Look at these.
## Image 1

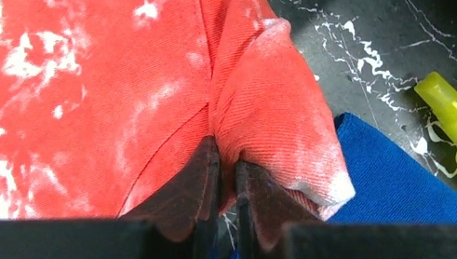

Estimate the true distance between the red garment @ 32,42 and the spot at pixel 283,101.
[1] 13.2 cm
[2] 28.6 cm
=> 1
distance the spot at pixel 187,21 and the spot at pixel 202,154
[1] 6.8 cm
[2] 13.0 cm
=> 1
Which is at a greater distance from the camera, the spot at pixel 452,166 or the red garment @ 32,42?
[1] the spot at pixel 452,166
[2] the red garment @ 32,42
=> 1
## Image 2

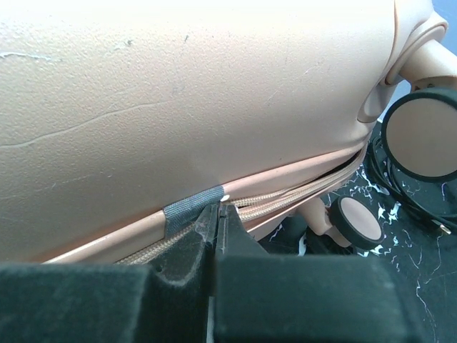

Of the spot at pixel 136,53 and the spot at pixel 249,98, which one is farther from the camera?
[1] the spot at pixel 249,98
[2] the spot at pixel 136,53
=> 1
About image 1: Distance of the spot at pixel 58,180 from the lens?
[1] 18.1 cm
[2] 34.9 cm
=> 1
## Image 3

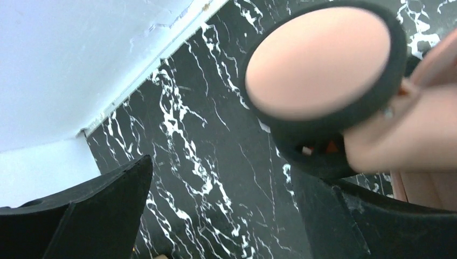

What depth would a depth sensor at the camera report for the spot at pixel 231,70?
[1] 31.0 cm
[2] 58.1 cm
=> 1
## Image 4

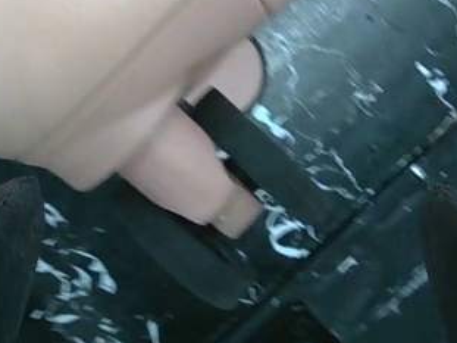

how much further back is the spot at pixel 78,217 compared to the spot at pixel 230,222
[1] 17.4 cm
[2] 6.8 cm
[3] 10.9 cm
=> 1
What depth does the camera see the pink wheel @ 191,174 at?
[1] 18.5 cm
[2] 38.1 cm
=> 1
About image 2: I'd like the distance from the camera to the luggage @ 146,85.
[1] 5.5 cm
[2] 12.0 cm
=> 2
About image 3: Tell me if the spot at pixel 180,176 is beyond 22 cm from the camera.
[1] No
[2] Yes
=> 2
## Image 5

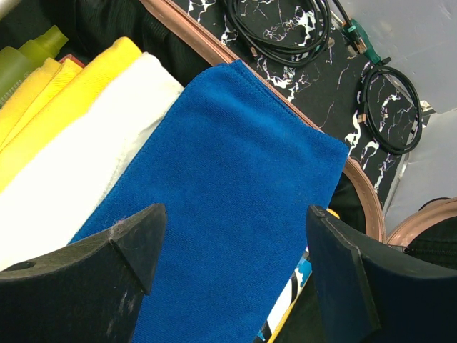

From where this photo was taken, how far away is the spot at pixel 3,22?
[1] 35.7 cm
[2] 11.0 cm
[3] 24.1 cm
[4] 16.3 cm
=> 3
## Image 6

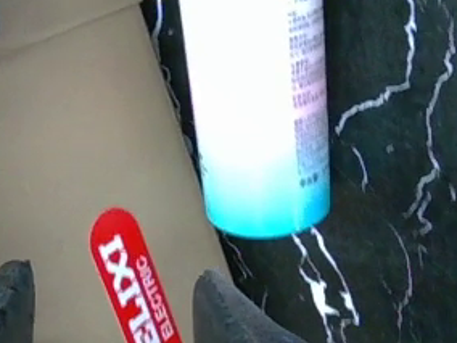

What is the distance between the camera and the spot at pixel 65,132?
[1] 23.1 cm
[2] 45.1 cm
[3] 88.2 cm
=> 1
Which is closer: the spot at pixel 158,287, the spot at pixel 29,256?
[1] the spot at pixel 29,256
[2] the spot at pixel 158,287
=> 1
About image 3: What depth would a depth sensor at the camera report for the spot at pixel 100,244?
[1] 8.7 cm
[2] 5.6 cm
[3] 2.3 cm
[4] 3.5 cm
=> 1
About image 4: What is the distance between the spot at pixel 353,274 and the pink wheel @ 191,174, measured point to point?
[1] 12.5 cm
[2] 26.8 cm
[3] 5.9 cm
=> 2
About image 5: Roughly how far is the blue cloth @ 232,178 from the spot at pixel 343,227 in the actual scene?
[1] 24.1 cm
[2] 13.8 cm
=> 2
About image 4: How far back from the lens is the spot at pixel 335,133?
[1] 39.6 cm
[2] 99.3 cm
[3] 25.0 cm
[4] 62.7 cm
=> 1
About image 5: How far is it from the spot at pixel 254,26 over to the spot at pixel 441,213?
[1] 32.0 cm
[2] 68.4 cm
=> 1
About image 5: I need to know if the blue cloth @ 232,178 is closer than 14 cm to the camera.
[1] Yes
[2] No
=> 2
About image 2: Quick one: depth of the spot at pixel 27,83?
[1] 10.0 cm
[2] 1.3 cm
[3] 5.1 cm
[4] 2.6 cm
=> 1
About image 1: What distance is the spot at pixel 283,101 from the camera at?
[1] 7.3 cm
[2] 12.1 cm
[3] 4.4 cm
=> 2
